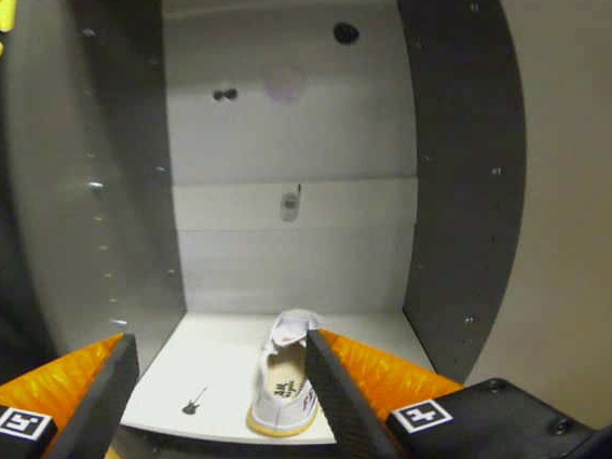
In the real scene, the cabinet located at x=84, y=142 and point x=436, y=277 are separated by 409mm, point to point.
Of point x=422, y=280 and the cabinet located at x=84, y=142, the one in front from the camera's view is the cabinet located at x=84, y=142.
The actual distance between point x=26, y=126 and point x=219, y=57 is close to 324mm.
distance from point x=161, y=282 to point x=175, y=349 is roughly 101mm
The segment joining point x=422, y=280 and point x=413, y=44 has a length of 351mm.
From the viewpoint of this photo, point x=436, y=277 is 418mm away.
